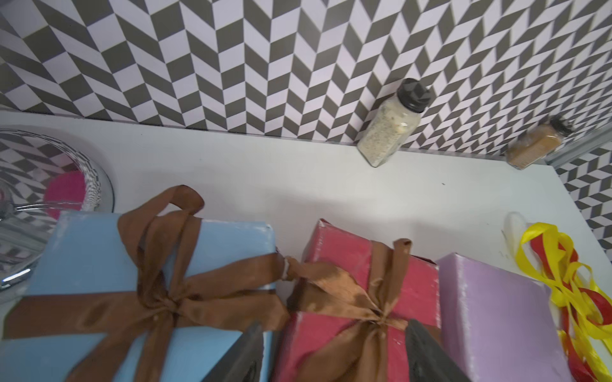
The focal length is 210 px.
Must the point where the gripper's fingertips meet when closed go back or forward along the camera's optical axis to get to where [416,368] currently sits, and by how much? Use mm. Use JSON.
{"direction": "back", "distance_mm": 20}

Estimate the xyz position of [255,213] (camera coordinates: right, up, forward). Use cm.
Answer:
(-8.1, -1.7, 27.3)

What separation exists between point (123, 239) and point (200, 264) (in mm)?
47

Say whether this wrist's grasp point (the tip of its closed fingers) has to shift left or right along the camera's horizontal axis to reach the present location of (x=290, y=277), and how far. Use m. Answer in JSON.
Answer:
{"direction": "left", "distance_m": 0.022}

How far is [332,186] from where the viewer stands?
13.02 inches

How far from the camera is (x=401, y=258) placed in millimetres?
192

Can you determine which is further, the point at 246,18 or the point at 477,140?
the point at 477,140

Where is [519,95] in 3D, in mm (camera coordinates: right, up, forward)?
(353, 173, 377)

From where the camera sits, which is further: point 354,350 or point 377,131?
point 377,131

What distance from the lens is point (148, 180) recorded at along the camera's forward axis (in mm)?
254

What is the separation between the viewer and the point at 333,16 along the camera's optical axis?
0.755ft

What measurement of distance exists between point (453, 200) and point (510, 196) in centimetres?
17.5

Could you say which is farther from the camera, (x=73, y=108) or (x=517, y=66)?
(x=517, y=66)

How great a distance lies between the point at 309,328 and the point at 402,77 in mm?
319

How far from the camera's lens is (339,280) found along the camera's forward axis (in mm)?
170

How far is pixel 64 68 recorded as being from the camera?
0.228m

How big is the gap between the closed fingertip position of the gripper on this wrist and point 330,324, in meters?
0.073

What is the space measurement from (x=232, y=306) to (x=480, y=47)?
40.4 centimetres

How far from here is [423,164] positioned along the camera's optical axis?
0.419 meters

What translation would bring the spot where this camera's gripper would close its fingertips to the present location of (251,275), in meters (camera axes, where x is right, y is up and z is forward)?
(-0.048, -0.001, 0.058)

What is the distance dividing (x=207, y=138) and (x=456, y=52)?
35.7cm

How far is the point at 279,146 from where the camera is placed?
1.088 feet

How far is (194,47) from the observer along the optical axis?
23.2cm

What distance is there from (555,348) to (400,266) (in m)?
0.200

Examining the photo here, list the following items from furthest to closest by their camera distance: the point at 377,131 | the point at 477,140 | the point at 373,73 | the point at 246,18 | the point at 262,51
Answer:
the point at 477,140
the point at 377,131
the point at 373,73
the point at 262,51
the point at 246,18

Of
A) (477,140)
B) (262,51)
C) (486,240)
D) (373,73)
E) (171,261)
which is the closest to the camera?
(171,261)

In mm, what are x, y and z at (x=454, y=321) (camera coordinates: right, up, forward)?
(130, -111, 208)
